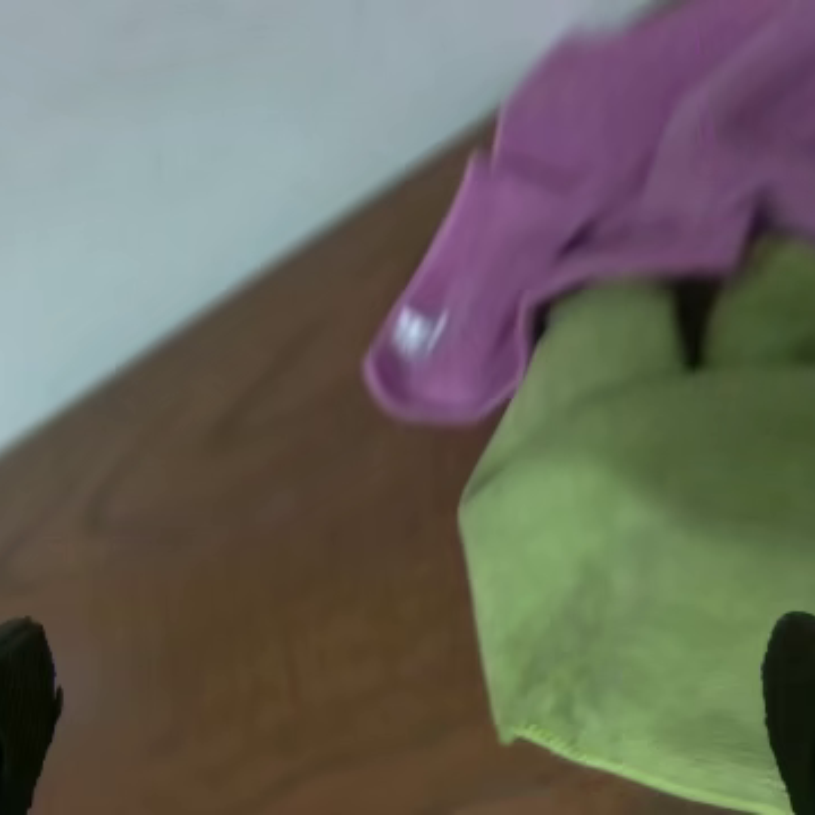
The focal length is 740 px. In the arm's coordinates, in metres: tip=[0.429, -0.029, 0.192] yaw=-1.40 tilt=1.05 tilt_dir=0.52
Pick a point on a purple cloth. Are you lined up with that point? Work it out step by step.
Purple cloth: pixel (725, 116)
Spot straight below the gripper: (680, 763)
Error right in the image ~ 0.061 m
Error up in the image ~ 0.221 m
Image right, in the arm's axes = (cos(yaw), sin(yaw)) = (cos(-1.40), sin(-1.40)) = (0.170, -0.985)
Image up, in the arm's axes = (-sin(yaw), cos(yaw)) = (0.985, 0.170)
Move = error right * image right + error up * image up = 0.061 * (0.170, -0.985) + 0.221 * (0.985, 0.170) = (0.228, -0.023) m
Target = tip + move = (0.429, -0.029) + (0.228, -0.023) = (0.657, -0.052) m
Length of the move = sqrt(0.228**2 + (-0.023)**2) = 0.229 m
Lined up (within 0.02 m)? 0.229 >= 0.02, so no
